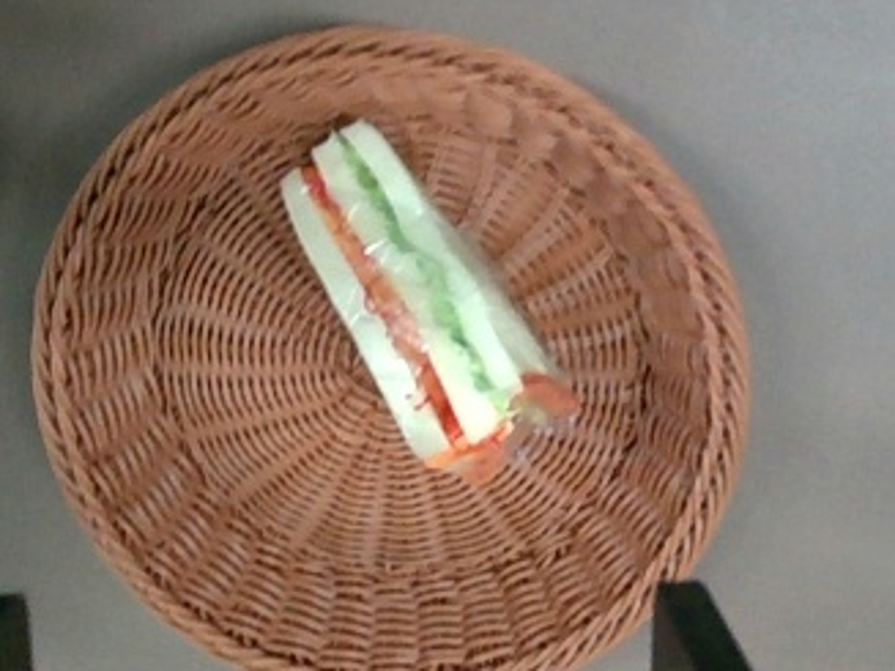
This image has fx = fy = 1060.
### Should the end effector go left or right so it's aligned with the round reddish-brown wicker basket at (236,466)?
left

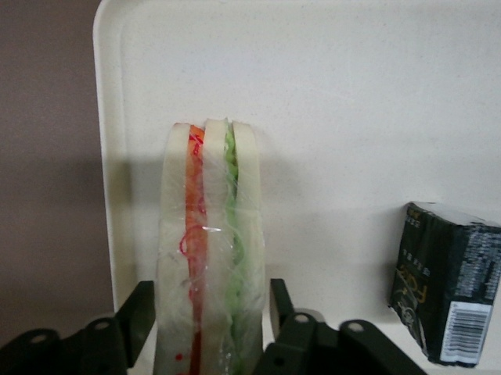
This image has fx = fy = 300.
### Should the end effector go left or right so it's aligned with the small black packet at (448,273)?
right

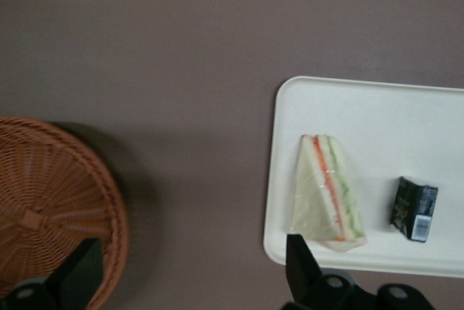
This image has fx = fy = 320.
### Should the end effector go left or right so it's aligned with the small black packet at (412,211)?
right

